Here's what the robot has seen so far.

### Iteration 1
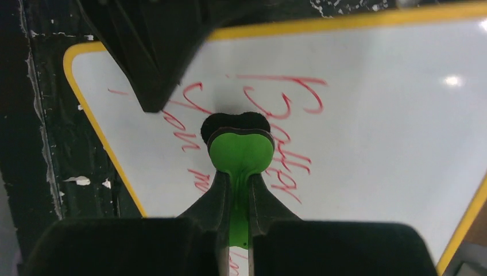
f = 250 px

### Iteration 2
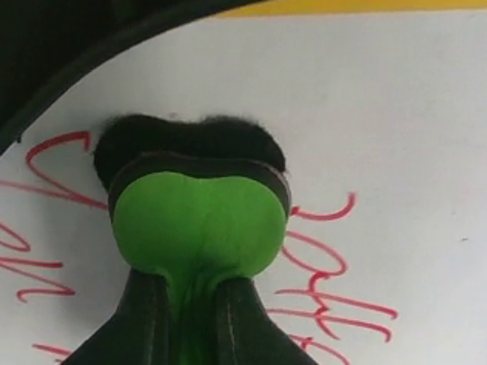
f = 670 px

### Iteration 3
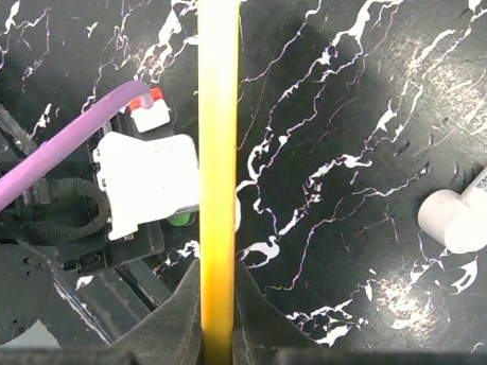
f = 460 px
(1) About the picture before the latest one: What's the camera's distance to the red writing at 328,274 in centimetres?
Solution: 15.9 centimetres.
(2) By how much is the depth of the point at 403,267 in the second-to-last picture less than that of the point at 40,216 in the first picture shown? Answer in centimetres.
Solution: 15.1 centimetres.
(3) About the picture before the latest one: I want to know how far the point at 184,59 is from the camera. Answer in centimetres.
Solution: 12.3 centimetres.
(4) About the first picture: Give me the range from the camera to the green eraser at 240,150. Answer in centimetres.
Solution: 12.5 centimetres.
